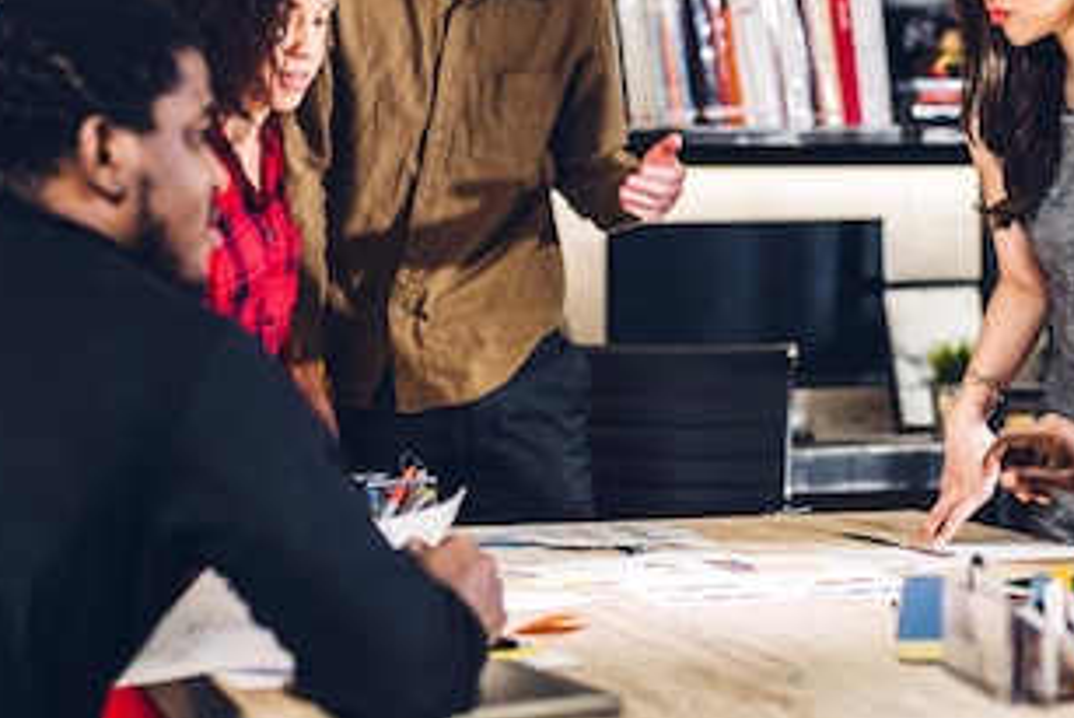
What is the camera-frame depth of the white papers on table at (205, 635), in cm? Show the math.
Edge pixels: (118, 678), (293, 668)
Actual span across the line of sight ~ 13.6 cm
Span in the image = sqrt((293 - 118)**2 + (678 - 668)**2) = 175 px
Focal length ~ 2620 px
Distance from the camera = focal length * actual span / span in the image = 2620 * 13.6 / 175 = 203.6 cm
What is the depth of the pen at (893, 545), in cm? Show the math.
Edge pixels: (844, 534), (957, 555)
Actual span across the line of sight ~ 12.4 cm
Span in the image = sqrt((957 - 844)**2 + (555 - 534)**2) = 115 px
Distance from the camera = focal length * actual span / span in the image = 2620 * 12.4 / 115 = 282.5 cm
